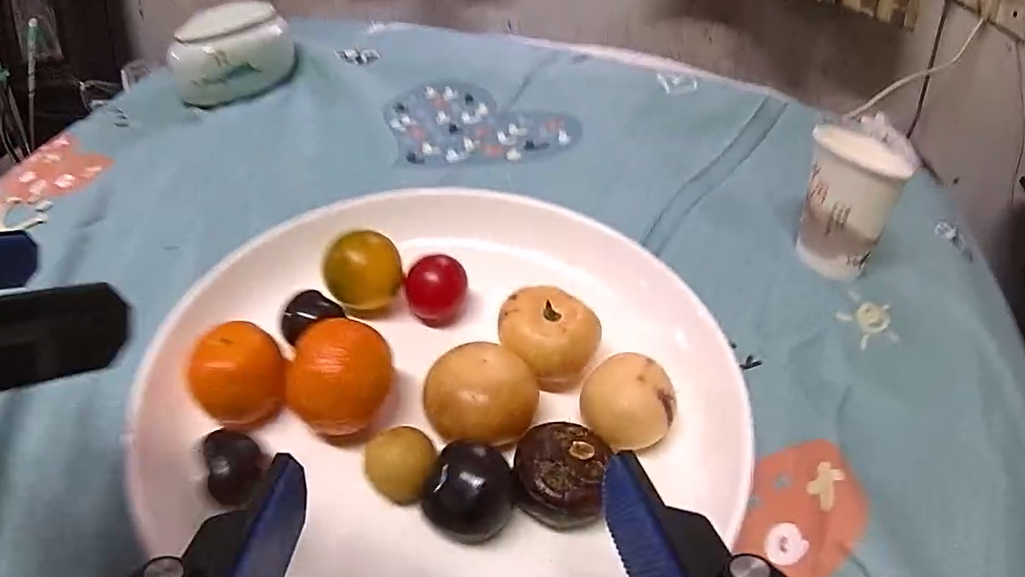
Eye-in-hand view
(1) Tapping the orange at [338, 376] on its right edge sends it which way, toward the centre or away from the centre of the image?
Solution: away from the centre
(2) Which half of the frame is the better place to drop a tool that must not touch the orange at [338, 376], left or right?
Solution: right
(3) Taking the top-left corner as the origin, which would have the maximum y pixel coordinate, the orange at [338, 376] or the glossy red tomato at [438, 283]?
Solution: the orange
